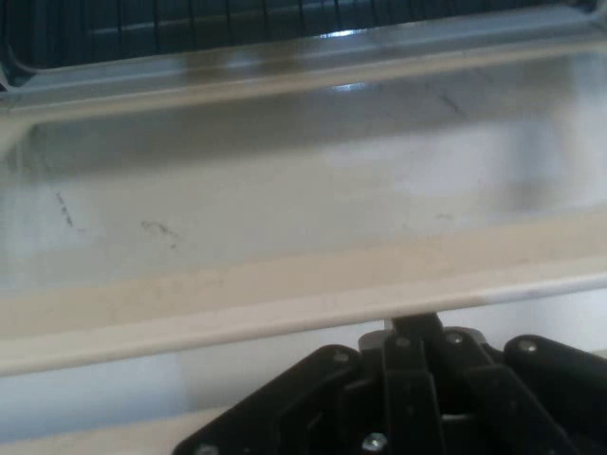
(1) Looking at this photo, what's the depth of the dark oven rack @ (189, 20)?
Solution: Approximately 38.3 cm.
(2) Determine whether the spot at (443, 39) is located at a distance greater than 30 cm from the camera. Write 1 for yes and 0 for no.
Solution: 1
(3) Less than 20 cm between the lens and the spot at (49, 187)? Write 1 for yes and 0 for no.
Solution: 0
(4) How distant is the dark oven rack @ (189, 20) from the spot at (86, 113)?
Solution: Around 9.1 cm, point to point.
(5) what is distance of the spot at (210, 60) to the camera
Solution: I'd say 37.3 cm.
(6) What is the direct line distance between the spot at (248, 208) and the spot at (163, 112)?
Solution: Looks like 8.8 cm.
